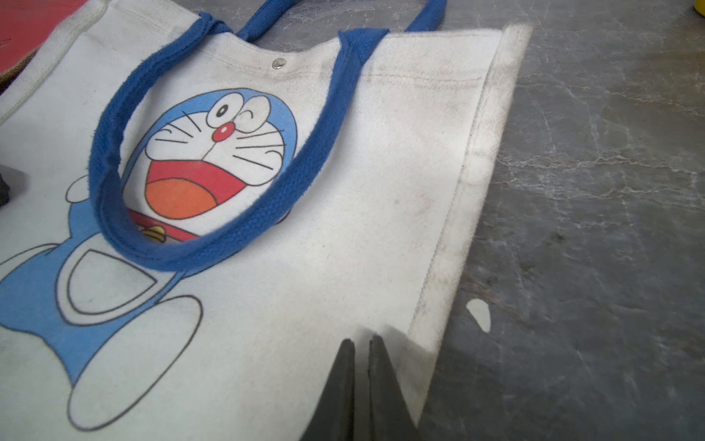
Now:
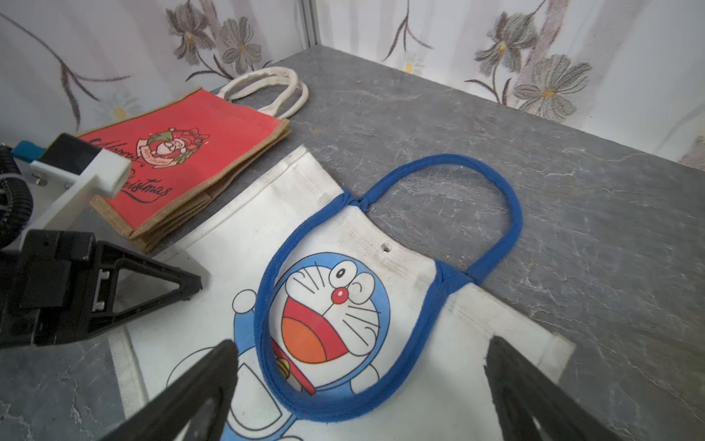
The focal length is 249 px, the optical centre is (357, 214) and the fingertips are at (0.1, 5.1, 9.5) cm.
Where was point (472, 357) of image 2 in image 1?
[404, 118]
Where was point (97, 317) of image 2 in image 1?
out of view
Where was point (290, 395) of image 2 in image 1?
[152, 249]
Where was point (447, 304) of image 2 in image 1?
[363, 76]
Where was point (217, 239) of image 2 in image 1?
[22, 128]
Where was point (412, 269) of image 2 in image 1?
[314, 61]
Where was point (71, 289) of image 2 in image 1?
out of view
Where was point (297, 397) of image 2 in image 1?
[165, 247]
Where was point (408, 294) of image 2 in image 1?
[314, 92]
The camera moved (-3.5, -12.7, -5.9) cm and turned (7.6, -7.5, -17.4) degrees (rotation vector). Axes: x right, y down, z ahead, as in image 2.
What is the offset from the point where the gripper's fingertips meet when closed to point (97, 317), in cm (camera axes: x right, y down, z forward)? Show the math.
Match in image 1: out of view, so can't triangulate
Depth ≈ 17.8 cm
Right of the camera ≈ -18.7 cm
Down from the camera ≈ 6.9 cm
Offset = (right, down, depth) - fingertips = (-18.7, 6.9, 17.8) - (0.1, 5.1, 9.5) = (-18.8, 1.8, 8.3) cm
Between the fingers? no
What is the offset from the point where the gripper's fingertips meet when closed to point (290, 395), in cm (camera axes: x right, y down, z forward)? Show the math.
Match in image 1: (152, 249)
Lens distortion: small
Without the rotation = (152, 249) rotated by (-7.6, 7.5, 17.4) degrees = (194, 224)
Parallax in y = 224 - 395 = -171 px
Pixels from centre = 224 - 214 = 10 px
Depth = (focal length × move down - pixels from centre × move ahead) / parallax = (249 × (-12.7) - 10 × (-5.9)) / (-171) = (-3162.3 - (-59)) / (-171) = -3103.3 / (-171) = 18.1 cm
Right of the camera ≈ -5.0 cm
Down from the camera ≈ 12.3 cm
Offset = (right, down, depth) - fingertips = (-5.0, 12.3, 18.1) - (0.1, 5.1, 9.5) = (-5.1, 7.2, 8.6) cm
Between the fingers? no
